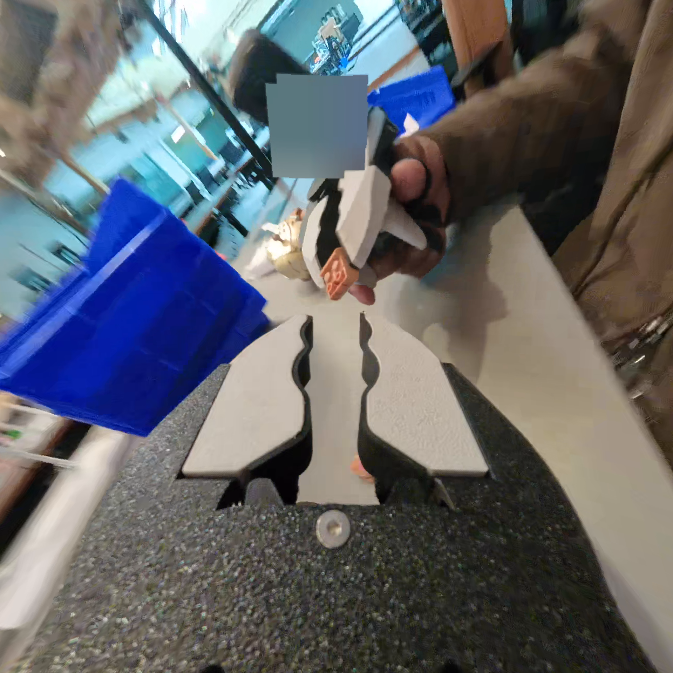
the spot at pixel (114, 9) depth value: 397.1 cm
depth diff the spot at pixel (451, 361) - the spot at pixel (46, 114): -476.0 cm
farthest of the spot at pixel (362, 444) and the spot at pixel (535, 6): the spot at pixel (535, 6)
